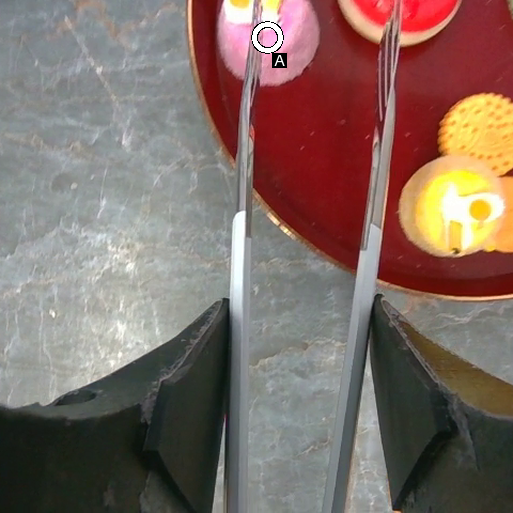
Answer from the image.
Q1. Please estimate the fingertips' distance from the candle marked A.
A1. 0.156 m

